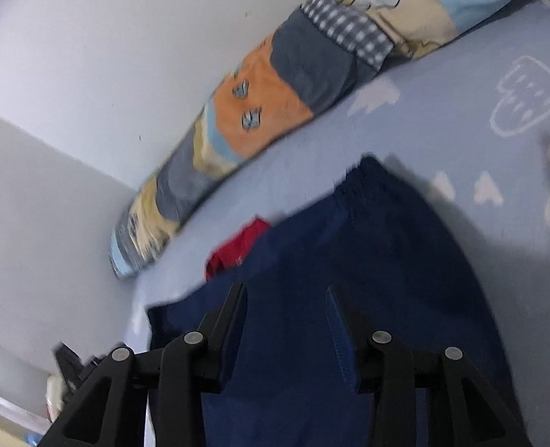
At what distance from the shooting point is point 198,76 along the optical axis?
0.801 m

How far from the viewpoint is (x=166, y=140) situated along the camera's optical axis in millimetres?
1030

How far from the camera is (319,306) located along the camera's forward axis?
0.634ft

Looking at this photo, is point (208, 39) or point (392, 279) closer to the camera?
point (392, 279)

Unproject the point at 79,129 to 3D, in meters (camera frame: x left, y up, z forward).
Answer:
(0.985, 0.470, 0.912)

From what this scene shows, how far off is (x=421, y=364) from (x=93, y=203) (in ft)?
4.663

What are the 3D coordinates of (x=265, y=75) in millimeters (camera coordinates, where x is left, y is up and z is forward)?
(17, 247, 366)

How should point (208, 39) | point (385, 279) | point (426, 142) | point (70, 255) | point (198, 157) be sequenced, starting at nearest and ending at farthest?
point (385, 279), point (426, 142), point (198, 157), point (208, 39), point (70, 255)

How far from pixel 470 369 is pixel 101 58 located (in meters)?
1.208

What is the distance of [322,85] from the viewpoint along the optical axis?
0.326m

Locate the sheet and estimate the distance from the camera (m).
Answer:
(461, 117), 0.169 m

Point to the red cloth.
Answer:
(237, 252)

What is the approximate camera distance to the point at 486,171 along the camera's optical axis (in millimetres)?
138

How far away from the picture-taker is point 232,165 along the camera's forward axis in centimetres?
48.8

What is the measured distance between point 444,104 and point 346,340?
0.245 meters

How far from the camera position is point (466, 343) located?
0.322 ft

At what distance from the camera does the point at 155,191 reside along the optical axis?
24.64 inches

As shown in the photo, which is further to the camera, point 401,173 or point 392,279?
point 401,173

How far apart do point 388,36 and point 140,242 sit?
0.845 m
